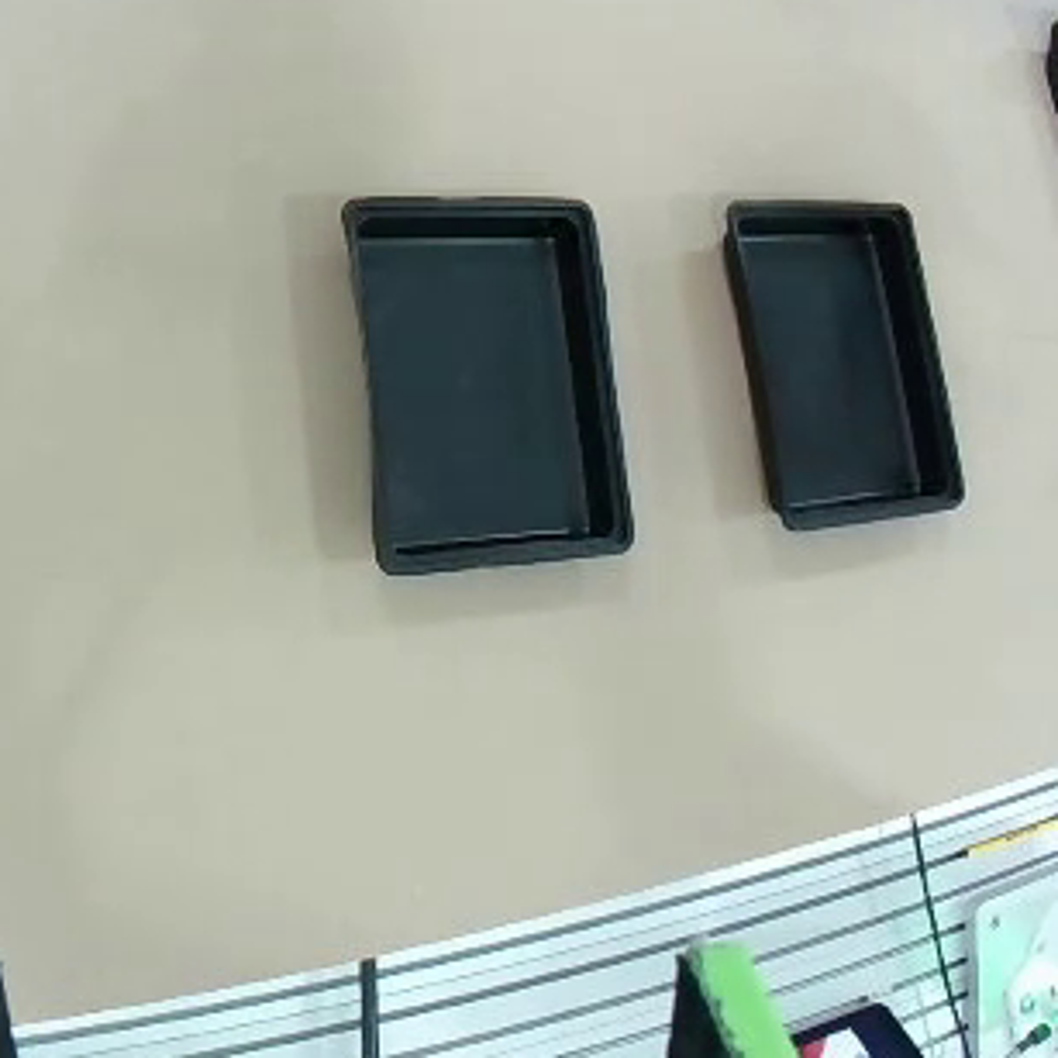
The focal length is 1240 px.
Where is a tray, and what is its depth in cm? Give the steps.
Pixel: (497, 453)
Edge pixels: (369, 389), (609, 365)
Size in pixels = sqrt((609 - 369)^2 + (389 - 365)^2) = 241 px
True size: about 12.8 cm
Distance from the camera = focal length * true size / size in pixels = 1240 * 12.8 / 241 = 65.9 cm
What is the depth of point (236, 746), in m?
0.61
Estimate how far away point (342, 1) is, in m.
0.63
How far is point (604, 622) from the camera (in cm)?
65.9
